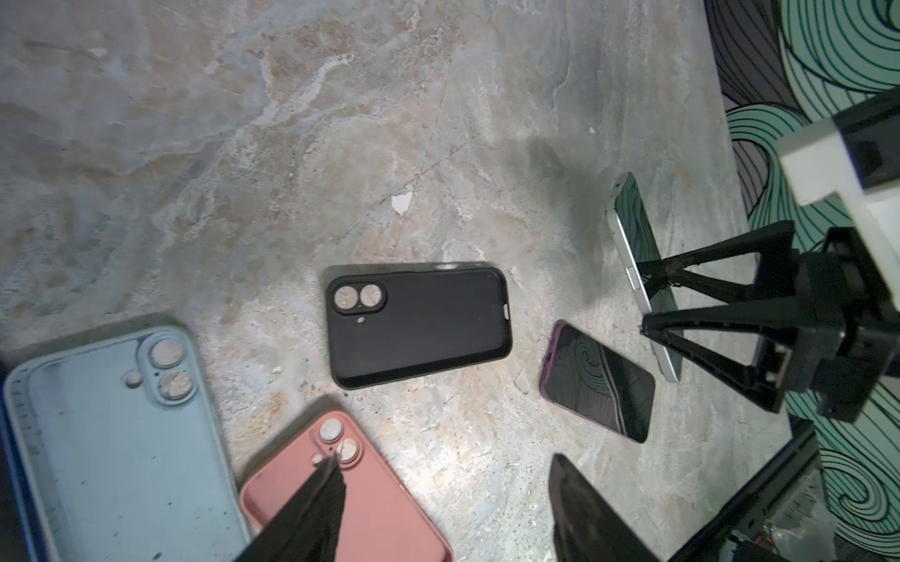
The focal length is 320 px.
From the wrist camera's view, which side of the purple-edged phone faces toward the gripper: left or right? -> left
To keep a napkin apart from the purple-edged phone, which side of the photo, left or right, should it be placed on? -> left
